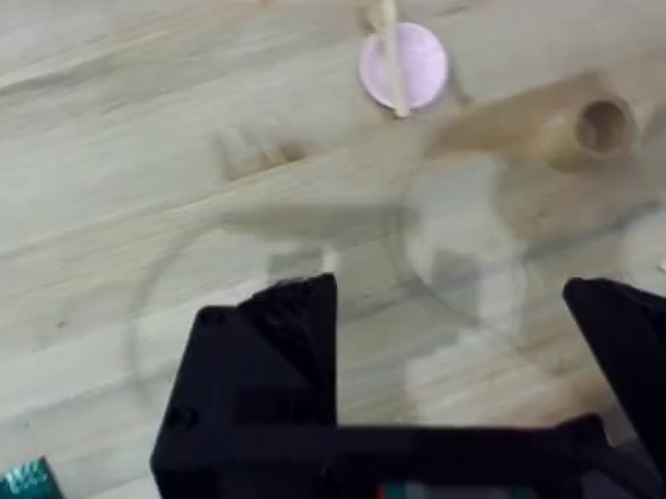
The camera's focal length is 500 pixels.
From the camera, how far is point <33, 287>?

about 17.6 inches

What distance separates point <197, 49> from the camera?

about 18.1 inches

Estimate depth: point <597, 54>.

about 19.0 inches

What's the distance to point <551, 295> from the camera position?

about 18.9 inches

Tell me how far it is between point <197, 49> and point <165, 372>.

about 11.5 inches

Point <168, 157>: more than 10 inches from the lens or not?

yes

